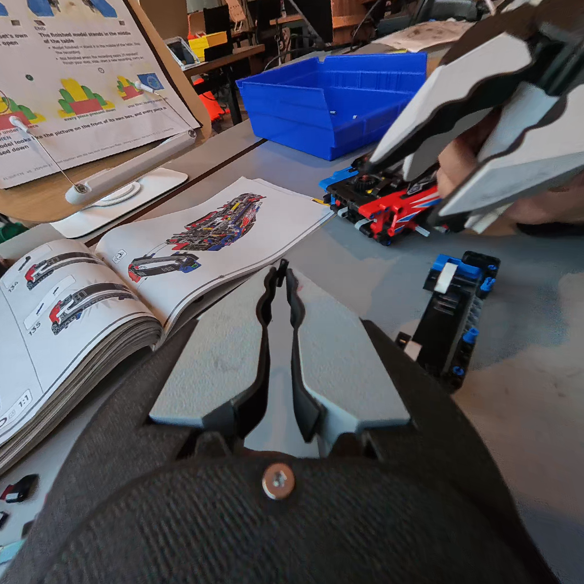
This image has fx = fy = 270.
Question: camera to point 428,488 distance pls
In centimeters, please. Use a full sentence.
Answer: The distance from the camera to point 428,488 is 5.0 cm.

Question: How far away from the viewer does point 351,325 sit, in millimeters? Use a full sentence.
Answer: Point 351,325 lies at roughly 94 mm from the camera.

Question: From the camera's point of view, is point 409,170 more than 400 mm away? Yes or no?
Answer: no

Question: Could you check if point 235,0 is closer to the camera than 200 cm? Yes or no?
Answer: no

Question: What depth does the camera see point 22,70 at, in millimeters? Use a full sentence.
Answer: Seen from the camera, point 22,70 lies at a depth of 296 mm.

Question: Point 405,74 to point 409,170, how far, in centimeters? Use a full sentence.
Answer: The segment joining point 405,74 and point 409,170 has a length of 44.6 cm.

